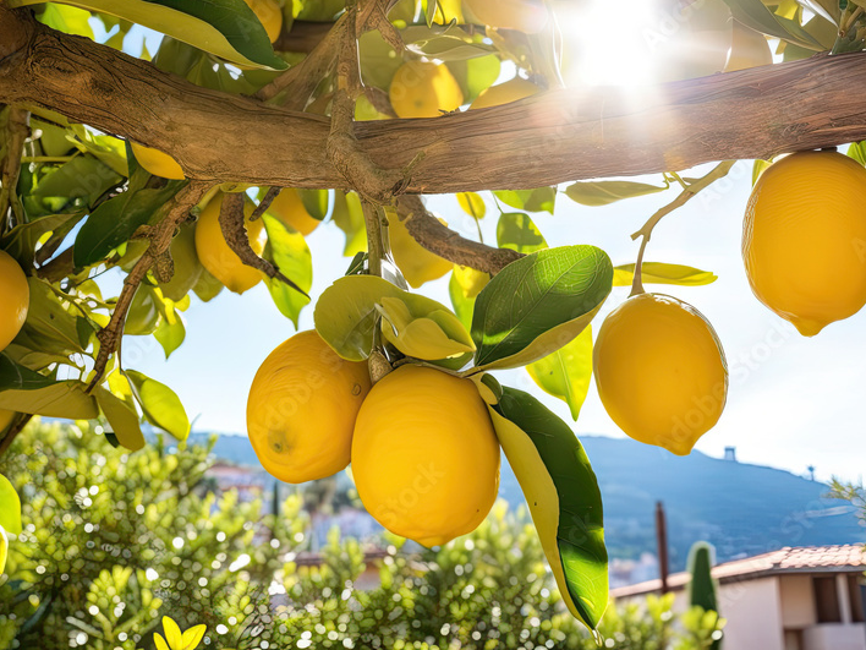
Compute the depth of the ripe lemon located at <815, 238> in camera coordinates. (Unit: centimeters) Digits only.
41.1
